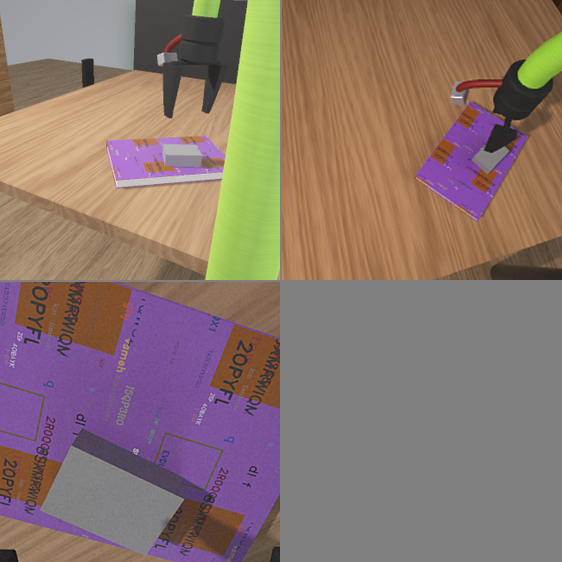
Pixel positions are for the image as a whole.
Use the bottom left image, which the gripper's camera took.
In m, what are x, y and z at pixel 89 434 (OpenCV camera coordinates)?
(-0.031, 0.008, 0.185)

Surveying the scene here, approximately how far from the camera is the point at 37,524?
21.6 cm

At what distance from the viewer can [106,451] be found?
0.18 m

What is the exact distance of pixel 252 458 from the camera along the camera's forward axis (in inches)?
7.47

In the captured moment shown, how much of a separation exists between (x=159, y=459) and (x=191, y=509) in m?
0.04

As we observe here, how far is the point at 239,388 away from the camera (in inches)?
6.86

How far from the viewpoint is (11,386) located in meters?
0.18

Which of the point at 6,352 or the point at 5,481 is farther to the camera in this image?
the point at 5,481

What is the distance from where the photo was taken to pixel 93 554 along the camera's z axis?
24.7cm

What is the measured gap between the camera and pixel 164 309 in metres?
0.16

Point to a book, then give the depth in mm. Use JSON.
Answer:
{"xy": [135, 399], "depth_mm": 180}

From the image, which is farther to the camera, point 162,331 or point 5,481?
point 5,481

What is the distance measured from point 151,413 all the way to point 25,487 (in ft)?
0.33

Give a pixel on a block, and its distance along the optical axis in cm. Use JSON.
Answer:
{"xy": [114, 493], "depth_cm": 17.3}

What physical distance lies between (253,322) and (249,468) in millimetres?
91

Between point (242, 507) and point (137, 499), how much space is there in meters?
0.08

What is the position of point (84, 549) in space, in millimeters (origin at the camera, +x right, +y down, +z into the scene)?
(-46, 104, 245)

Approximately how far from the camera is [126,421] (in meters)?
0.18
